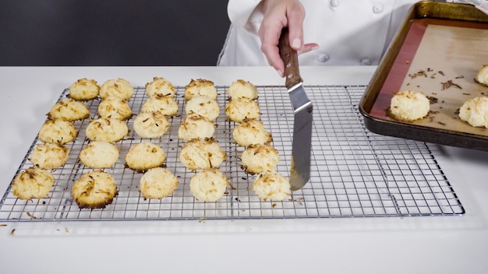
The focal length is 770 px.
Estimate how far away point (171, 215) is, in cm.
98.2
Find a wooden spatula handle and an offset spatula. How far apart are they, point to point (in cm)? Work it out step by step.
Wooden spatula handle: at (289, 60), depth ≈ 104.1 cm
Offset spatula: at (298, 114), depth ≈ 94.4 cm
Offset in the image plane ≈ 7.6 cm
Depth offset = 104.1 - 94.4 = 9.7 cm
Straight-line distance = √(offset in the image plane² + depth offset²) = √(7.6² + 9.7²) = 12.3 cm
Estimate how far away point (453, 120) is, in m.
1.128
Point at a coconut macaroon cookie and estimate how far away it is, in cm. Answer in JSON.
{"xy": [94, 190], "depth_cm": 98.7}
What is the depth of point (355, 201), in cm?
100.9
